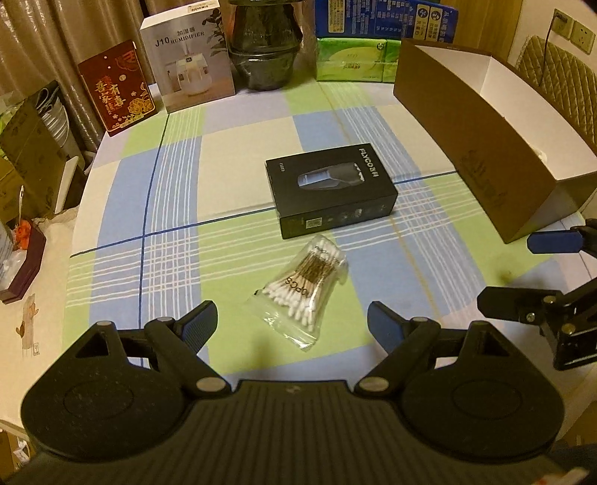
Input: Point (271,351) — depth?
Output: 0.232 m
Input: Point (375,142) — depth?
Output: 0.375 m
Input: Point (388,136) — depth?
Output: 0.383 m
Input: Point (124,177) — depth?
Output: 0.365 m
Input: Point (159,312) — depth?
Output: 0.255 m
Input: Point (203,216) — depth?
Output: 0.318 m
